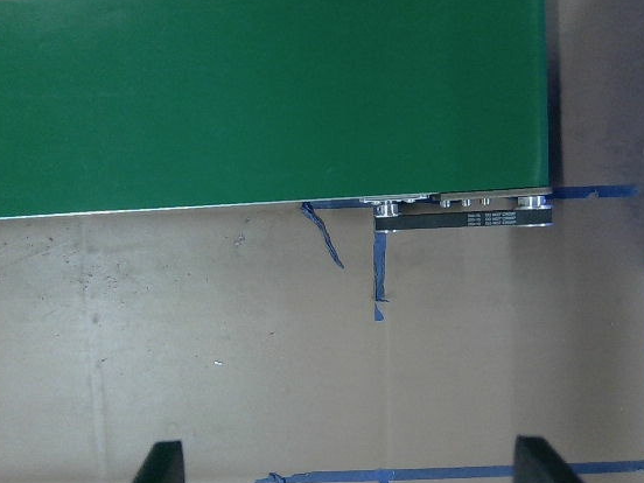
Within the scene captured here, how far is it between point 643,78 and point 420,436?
352 mm

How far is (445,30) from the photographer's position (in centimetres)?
37.8

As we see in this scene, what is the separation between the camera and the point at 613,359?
47.1cm

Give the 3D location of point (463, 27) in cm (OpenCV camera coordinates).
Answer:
(9.7, -14.7, 37.9)

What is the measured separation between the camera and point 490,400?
1.549 feet

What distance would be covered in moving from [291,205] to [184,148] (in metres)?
0.109

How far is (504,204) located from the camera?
391 millimetres

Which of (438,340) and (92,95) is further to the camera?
(438,340)

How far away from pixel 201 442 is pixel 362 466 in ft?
0.471

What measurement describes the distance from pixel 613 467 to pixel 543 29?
1.220 feet

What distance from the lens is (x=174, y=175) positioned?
38.2cm

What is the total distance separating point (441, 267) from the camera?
1.518 ft

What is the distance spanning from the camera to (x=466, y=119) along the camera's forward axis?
1.257 ft

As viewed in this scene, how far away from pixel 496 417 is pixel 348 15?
34.9 cm

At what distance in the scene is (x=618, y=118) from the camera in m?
0.456

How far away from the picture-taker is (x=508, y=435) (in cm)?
47.5

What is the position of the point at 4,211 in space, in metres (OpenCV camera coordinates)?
(-0.227, -0.021, 0.382)

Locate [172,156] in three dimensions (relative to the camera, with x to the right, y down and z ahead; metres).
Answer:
(-0.106, -0.060, 0.381)

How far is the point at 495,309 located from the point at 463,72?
7.90 inches

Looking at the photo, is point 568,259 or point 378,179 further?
point 568,259

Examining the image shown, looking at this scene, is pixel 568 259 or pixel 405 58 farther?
pixel 568 259
